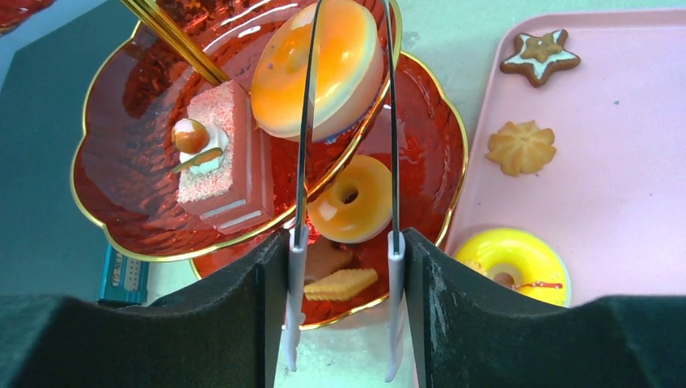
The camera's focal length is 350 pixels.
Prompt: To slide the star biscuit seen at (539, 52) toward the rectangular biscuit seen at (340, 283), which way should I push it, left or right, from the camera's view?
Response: left

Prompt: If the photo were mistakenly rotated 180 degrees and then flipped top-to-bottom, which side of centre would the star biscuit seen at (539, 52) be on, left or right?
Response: left

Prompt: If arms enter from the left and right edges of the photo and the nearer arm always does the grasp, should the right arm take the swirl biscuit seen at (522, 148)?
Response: yes

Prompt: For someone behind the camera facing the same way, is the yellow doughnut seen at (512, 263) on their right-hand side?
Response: yes

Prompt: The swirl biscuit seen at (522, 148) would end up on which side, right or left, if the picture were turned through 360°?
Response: right

